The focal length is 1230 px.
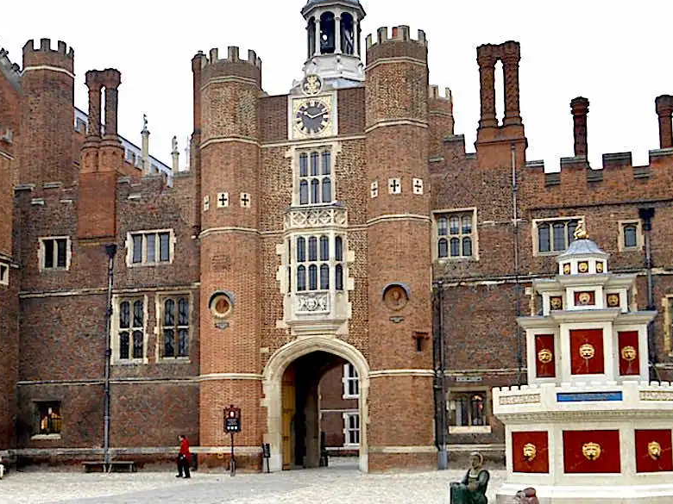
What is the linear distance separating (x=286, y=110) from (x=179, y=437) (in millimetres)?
11038

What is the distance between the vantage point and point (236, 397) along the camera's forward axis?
124 feet

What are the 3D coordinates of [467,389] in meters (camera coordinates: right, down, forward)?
(3.95, 4.17, 37.37)

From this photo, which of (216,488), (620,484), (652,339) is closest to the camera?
(620,484)

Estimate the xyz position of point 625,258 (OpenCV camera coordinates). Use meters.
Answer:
(8.55, 0.20, 36.73)

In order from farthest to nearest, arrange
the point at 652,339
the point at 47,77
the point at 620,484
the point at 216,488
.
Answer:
the point at 47,77
the point at 652,339
the point at 216,488
the point at 620,484

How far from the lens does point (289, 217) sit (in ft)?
127

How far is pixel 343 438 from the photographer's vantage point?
5608 centimetres

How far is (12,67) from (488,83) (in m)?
18.4

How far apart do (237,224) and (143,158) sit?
2200 centimetres

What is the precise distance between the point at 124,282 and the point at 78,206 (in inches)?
122

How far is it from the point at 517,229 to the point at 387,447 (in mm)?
7685

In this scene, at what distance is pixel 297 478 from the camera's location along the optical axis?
34497 mm

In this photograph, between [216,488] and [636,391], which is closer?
[636,391]

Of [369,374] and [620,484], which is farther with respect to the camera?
[369,374]

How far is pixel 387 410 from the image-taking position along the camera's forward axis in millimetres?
36748

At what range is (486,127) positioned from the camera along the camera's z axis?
38.2 m

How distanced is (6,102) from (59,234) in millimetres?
6396

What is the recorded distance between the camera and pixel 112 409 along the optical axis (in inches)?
1587

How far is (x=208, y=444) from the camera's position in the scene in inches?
1493

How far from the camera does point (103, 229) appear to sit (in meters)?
41.1

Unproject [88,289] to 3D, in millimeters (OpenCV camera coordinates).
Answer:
(-8311, 1272, 41087)

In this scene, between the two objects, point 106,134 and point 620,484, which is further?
point 106,134
